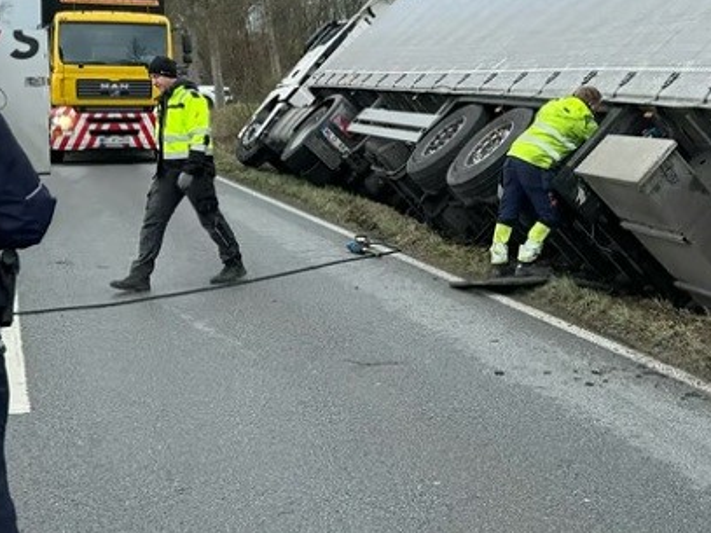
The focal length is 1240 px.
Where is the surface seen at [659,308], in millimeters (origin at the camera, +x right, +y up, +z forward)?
(2023, -282, 8126)

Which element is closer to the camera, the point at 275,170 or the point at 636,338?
the point at 636,338

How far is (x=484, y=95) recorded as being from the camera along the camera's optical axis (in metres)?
11.9

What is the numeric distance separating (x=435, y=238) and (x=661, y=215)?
16.3 ft

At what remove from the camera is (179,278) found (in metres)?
10.1

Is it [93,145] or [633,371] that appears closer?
[633,371]

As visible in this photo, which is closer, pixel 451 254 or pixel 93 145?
pixel 451 254

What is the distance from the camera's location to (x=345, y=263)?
10.7 metres

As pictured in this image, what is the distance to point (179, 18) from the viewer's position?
1486 inches

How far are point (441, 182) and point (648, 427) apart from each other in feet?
19.4

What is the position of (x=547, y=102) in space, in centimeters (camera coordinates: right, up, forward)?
(158, 135, 1005)

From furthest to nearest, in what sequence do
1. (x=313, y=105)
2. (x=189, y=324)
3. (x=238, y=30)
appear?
(x=238, y=30), (x=313, y=105), (x=189, y=324)

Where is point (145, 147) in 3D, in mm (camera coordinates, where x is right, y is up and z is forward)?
(-3973, 2298, 24362)

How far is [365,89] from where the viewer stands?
16.1m

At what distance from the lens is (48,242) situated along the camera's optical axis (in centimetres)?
1248

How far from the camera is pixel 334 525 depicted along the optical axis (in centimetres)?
454

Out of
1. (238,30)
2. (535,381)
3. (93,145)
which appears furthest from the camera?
(238,30)

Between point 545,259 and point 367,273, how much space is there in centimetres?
144

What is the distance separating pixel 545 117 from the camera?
29.3 feet

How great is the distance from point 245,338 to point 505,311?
181 centimetres

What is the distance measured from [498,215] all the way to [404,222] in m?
3.36

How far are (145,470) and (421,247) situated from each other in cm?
635

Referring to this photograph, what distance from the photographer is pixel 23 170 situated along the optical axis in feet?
10.8
